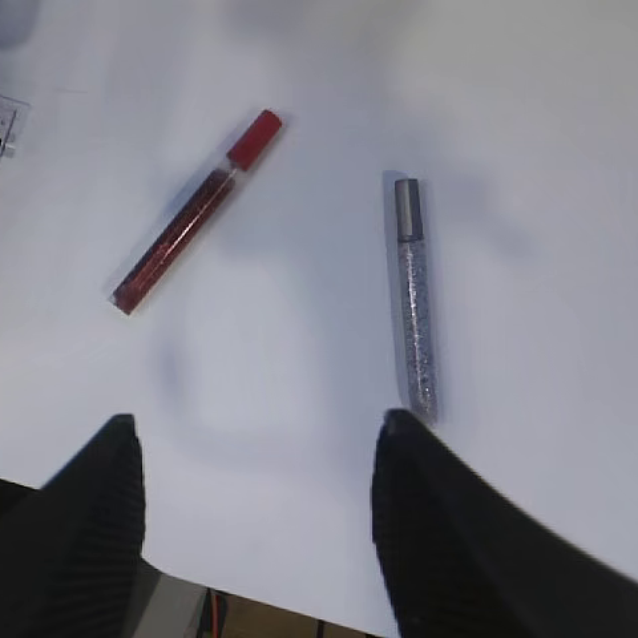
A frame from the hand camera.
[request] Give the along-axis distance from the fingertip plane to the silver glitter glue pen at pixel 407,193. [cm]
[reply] Roughly 22.9 cm ahead of the tips.
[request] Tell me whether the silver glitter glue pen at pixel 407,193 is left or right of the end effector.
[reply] Right, as far as I can tell.
